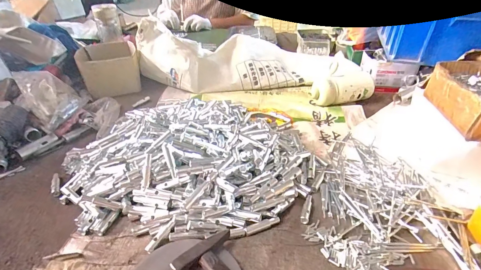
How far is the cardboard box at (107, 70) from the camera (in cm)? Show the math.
Opposite edges: (77, 68), (137, 57)
Physical span ≈ 16.4 cm
Span in pixels = √((137 − 77)² + (68 − 57)²) = 61 px
Focal length ≈ 280 px
Distance from the camera = focal length × physical span / span in pixels = 280 × 16.4 / 61 = 75.3 cm
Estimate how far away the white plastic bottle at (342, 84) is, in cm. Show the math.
Opposite edges: (309, 90), (374, 81)
Physical span ≈ 15.5 cm
Span in pixels = √((374 − 309)² + (90 − 81)²) = 66 px
Distance from the camera = focal length × physical span / span in pixels = 280 × 15.5 / 66 = 65.8 cm
